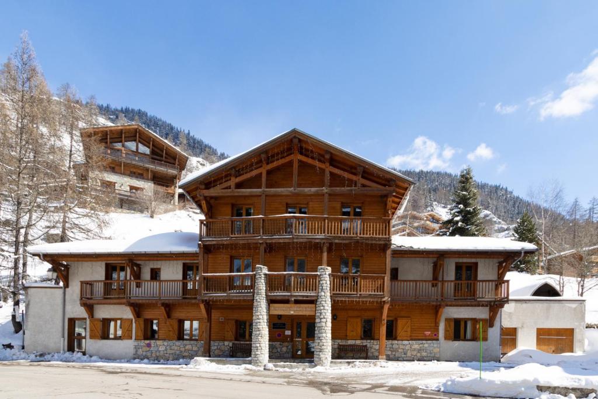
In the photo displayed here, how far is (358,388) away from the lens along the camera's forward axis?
15.4m

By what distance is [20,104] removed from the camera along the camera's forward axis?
90.2ft

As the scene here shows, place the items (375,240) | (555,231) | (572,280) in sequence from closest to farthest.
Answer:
(375,240), (572,280), (555,231)

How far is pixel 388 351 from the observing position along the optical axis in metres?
22.9

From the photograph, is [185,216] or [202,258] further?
[185,216]

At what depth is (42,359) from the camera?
23.4m

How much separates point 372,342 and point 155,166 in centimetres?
4394

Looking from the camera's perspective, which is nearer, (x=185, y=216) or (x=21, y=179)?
(x=21, y=179)

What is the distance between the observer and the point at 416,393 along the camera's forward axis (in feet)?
47.6

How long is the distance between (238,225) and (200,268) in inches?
124

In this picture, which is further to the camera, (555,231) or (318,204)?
(555,231)

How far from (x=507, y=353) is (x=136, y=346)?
69.3 feet

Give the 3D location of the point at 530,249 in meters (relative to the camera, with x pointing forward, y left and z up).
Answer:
(21.81, -11.49, -2.49)

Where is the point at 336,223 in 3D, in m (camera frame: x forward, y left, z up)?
(22.56, -1.93, -1.23)

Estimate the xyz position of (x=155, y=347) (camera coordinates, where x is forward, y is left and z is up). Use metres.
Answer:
(23.91, 7.83, -8.06)

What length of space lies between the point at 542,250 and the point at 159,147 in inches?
1913

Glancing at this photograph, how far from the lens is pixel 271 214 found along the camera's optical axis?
24.3 metres

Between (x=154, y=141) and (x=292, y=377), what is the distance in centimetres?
4827

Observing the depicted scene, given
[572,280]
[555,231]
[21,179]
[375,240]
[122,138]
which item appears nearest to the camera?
[375,240]

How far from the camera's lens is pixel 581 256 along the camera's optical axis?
37.5 metres

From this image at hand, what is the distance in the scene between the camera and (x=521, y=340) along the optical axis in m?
25.9

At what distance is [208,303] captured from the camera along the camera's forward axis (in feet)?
75.6

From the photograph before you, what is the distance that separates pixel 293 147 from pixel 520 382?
14899 millimetres
